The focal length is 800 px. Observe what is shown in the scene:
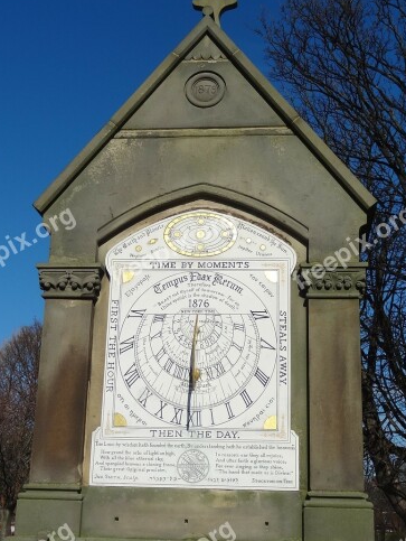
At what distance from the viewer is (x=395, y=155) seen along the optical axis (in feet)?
59.5

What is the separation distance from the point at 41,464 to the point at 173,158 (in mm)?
3659

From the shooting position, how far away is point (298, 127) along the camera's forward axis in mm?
9075

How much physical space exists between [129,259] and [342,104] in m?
12.0

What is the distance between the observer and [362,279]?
8.44m

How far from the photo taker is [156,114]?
9.45 meters

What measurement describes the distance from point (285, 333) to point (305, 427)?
0.99m

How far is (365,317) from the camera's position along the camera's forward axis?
17840mm

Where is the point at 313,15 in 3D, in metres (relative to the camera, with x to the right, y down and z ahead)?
(2.65, -6.09, 19.35)

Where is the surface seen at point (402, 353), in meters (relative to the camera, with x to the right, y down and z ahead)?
(4.17, 1.73, 16.84)

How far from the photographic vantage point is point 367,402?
17508 mm

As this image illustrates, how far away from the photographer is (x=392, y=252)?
57.0 feet

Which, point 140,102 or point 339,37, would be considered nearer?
point 140,102

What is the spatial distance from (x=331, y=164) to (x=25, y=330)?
123 ft

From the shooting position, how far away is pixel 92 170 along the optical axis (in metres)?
9.24

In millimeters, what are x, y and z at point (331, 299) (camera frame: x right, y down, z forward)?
(1338, 303, 8368)

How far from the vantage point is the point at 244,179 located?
9007 millimetres

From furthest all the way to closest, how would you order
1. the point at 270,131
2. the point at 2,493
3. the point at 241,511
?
the point at 2,493
the point at 270,131
the point at 241,511

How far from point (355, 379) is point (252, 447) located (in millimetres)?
1239

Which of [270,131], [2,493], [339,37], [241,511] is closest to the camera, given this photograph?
[241,511]

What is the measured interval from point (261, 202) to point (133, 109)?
6.33ft

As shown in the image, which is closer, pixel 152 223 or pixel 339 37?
pixel 152 223
